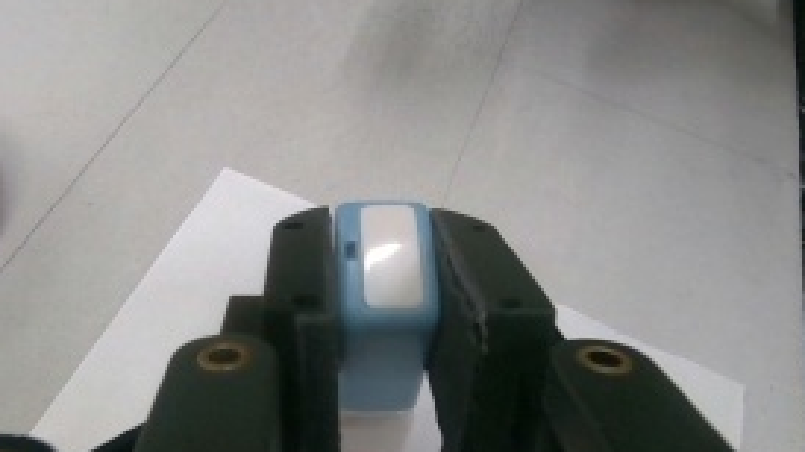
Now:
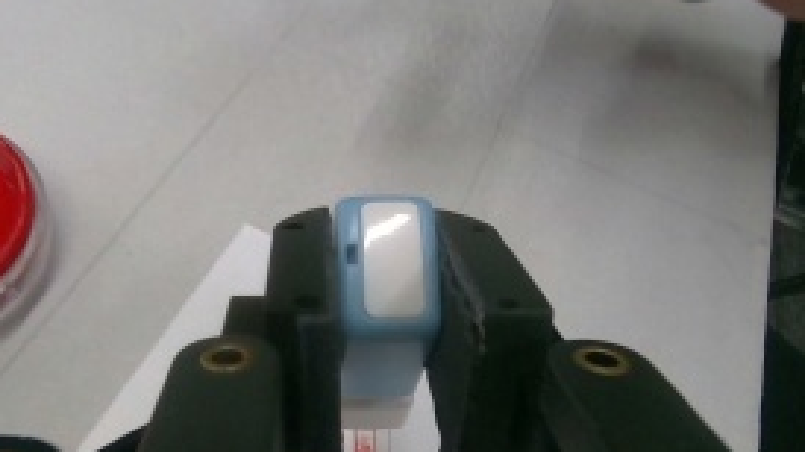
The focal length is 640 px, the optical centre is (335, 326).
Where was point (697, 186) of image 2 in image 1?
[716, 118]
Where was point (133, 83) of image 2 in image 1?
[86, 16]
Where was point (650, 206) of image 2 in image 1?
[668, 140]
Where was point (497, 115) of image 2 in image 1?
[497, 47]
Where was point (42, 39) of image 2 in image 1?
out of view
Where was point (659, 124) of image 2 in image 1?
[671, 54]
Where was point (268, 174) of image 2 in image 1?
[245, 113]
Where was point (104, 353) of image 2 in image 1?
[62, 317]
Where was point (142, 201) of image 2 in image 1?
[101, 144]
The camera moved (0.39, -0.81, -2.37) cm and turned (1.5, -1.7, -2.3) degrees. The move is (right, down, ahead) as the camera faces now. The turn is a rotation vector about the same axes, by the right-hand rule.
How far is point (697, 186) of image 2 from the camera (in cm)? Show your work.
In image 1: (716, 118)
Lens distortion: small
Corrected for the turn = (716, 118) rotated by (-1.5, 1.7, 2.3) degrees = (747, 149)
Parallax in x = 747 - 697 = 50 px
Pixels from centre = 747 - 335 = 412 px
Depth = (focal length × move right - pixels from centre × move ahead) / parallax = (640 × 0.39 - 412 × (-2.37)) / 50 = (249.6 - (-976.44)) / 50 = 1226.04 / 50 = 24.5 cm
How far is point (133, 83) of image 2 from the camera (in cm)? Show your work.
In image 1: (86, 16)
Lens distortion: small
Corrected for the turn = (86, 16) rotated by (-1.5, 1.7, 2.3) degrees = (122, 30)
Parallax in y = 30 - 83 = -53 px
Pixels from centre = 30 - 326 = -296 px
Depth = (focal length × move down - pixels from centre × move ahead) / parallax = (640 × (-0.81) - (-296) × (-2.37)) / (-53) = (-518.4 - 701.52) / (-53) = -1219.92 / (-53) = 23.0 cm
